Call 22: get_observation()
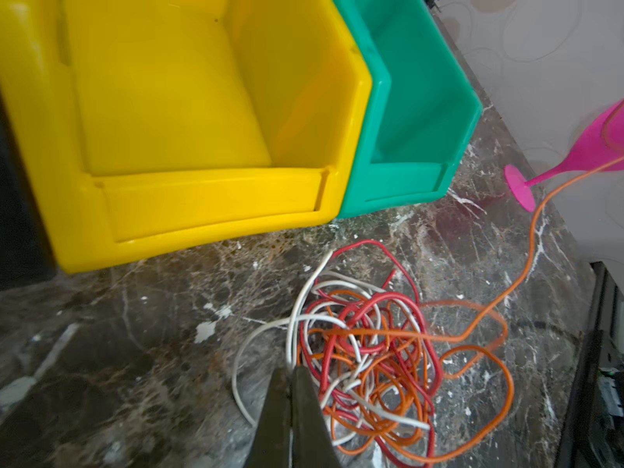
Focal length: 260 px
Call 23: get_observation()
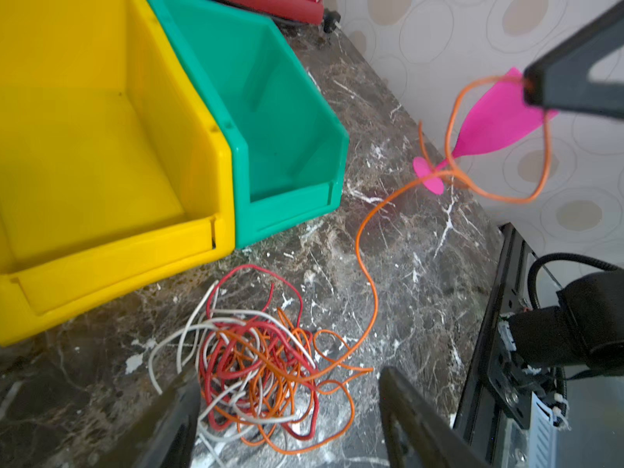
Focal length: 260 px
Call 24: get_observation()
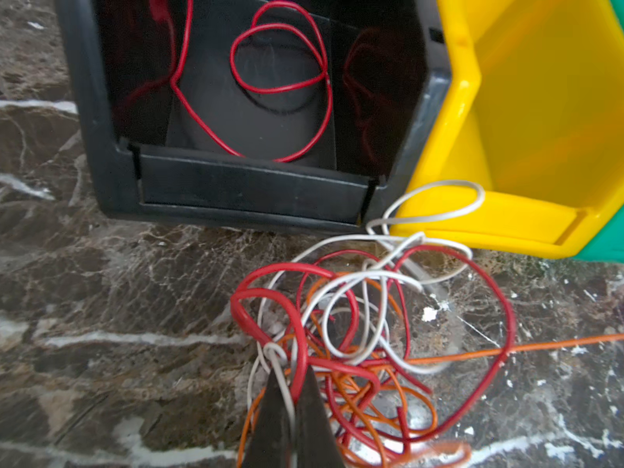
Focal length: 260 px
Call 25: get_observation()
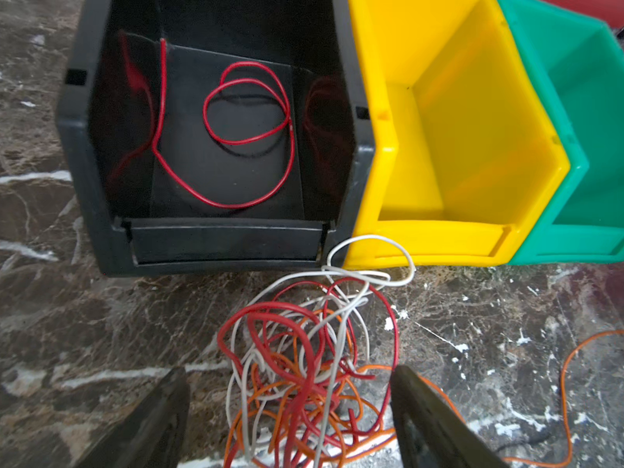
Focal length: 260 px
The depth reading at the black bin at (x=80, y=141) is 8.3 centimeters.
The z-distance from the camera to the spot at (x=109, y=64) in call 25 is 9.8 centimeters.
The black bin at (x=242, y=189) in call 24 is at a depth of 10.2 centimeters.
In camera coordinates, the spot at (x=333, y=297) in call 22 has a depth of 15.5 centimeters.
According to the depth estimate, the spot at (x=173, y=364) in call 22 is 10.7 centimeters from the camera.
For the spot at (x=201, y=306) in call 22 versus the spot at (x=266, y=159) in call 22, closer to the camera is the spot at (x=201, y=306) in call 22.
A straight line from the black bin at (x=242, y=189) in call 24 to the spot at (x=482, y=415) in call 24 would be 16.9 centimeters long.
